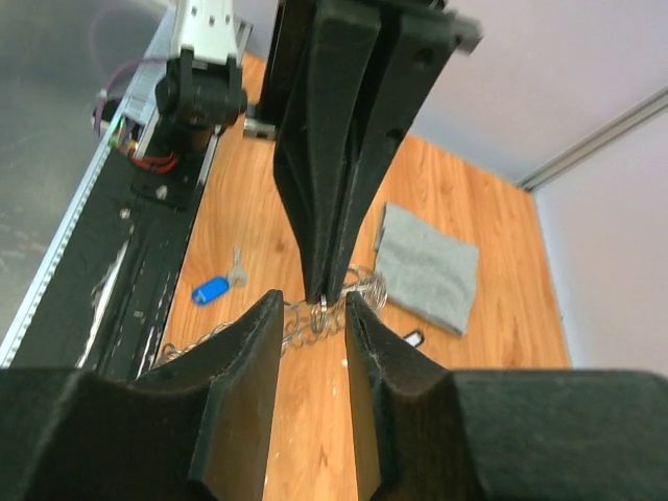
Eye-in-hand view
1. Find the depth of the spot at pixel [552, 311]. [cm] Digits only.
79.4
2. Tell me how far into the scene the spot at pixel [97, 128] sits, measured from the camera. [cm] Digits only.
49.3
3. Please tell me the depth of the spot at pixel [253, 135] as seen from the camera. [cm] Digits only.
20.9
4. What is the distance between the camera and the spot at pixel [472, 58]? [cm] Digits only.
73.1
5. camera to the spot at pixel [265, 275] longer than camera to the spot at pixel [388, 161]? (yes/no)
yes
